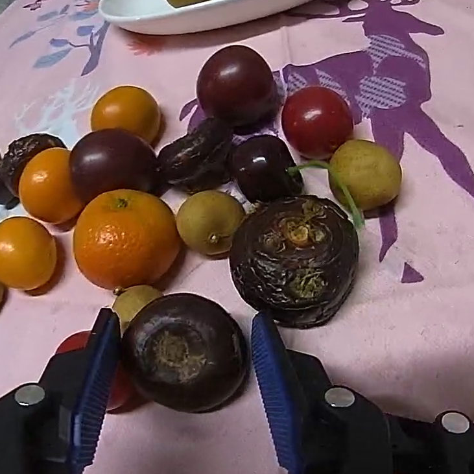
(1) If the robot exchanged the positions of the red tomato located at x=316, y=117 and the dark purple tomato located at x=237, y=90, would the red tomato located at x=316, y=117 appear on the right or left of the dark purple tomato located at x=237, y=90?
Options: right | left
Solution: left
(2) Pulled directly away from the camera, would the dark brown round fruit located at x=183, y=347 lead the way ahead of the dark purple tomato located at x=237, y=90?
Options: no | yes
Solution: no
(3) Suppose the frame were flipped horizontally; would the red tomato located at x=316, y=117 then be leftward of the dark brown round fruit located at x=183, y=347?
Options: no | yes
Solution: yes
